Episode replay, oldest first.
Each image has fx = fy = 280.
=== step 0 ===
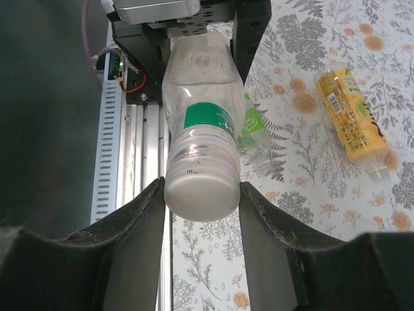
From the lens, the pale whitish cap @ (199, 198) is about 5.5 inches away.
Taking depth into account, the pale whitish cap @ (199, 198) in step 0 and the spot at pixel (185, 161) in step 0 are 0.8 inches apart.
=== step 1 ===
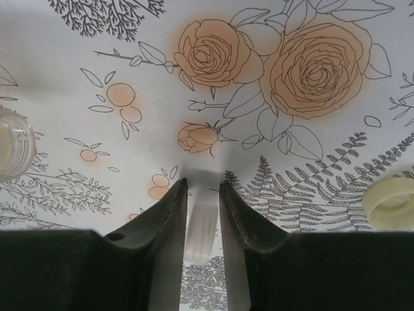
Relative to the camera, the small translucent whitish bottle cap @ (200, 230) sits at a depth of 6.9 inches.
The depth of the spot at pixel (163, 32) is 4.0 inches.
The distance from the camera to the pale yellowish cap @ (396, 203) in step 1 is 5.7 inches.
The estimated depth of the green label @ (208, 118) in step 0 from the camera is 6.3 inches.
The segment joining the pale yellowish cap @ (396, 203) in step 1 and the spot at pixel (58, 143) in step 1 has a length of 7.0 inches.
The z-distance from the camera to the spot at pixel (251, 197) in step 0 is 4.6 inches.
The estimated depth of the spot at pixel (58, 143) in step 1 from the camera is 5.4 inches.
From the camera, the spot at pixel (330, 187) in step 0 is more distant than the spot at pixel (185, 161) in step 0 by 12.9 inches.
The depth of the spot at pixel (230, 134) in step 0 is 6.4 inches.
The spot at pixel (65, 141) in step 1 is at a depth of 5.4 inches.
